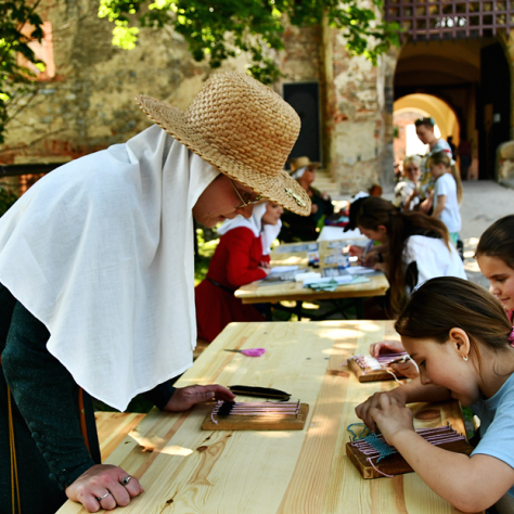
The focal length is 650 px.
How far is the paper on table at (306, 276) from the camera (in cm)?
441.8
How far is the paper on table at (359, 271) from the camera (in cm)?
455.1
